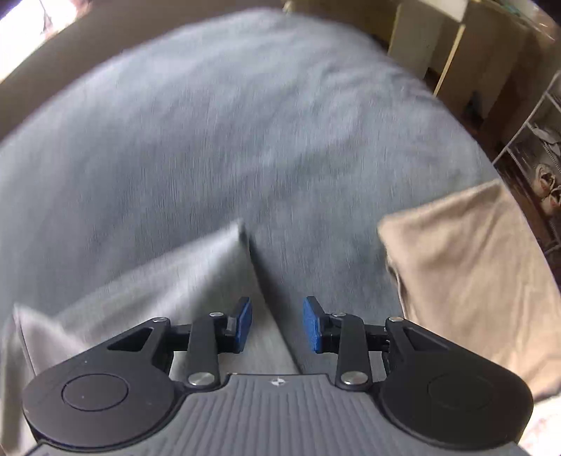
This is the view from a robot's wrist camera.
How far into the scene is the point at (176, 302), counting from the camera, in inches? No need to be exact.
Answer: 8 in
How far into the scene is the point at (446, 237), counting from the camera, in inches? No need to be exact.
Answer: 8 in
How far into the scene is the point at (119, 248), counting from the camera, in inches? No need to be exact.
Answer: 9 in
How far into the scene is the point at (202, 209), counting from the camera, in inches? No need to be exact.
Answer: 10 in
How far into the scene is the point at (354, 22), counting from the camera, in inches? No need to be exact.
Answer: 38 in
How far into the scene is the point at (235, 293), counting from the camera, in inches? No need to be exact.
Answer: 8 in
